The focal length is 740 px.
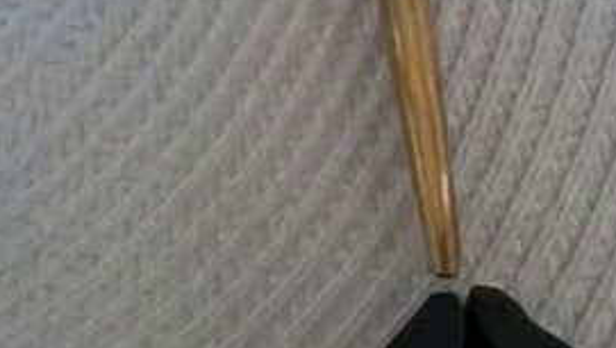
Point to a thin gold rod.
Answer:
[410, 39]

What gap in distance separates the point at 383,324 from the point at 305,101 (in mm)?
33

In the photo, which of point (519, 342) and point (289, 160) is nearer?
point (519, 342)

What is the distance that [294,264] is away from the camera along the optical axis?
0.328ft

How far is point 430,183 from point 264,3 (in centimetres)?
3.6

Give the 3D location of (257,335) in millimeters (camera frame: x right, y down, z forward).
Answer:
(-6, 22, 99)

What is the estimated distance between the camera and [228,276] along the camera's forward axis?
0.102 meters

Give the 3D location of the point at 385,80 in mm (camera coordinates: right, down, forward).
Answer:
(11, -13, 104)

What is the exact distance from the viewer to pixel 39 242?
112mm

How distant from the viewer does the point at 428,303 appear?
0.098 m

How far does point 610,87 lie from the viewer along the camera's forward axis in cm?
9.5

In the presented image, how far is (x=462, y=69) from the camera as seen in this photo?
0.101 metres

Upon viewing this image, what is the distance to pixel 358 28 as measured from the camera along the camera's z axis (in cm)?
10.6

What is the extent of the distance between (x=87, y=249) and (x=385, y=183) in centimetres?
4.4

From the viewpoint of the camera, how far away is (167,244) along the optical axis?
0.106m

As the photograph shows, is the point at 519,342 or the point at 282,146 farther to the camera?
the point at 282,146

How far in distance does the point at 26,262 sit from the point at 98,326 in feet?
0.049
